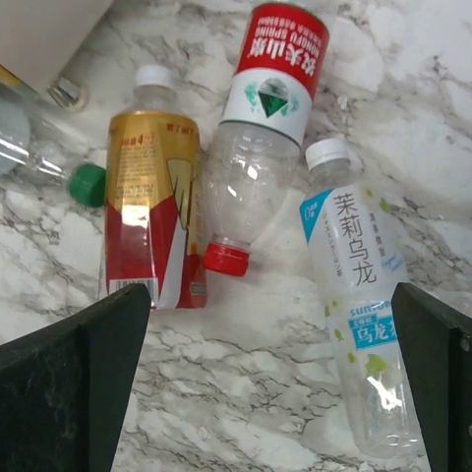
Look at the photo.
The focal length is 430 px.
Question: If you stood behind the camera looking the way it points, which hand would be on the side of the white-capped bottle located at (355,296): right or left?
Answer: right

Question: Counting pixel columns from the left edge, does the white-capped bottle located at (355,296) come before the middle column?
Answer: no

